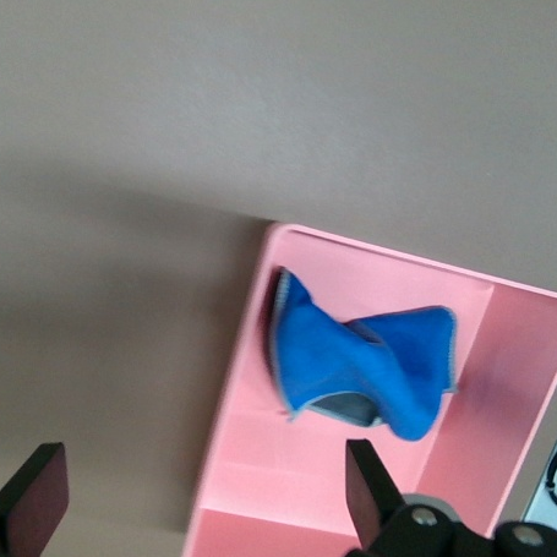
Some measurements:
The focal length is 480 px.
> I need the distance from the fingertips to the pink tray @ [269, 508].
14.5 in
> I need the distance from the fingertips to the blue cloth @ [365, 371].
9.0 in
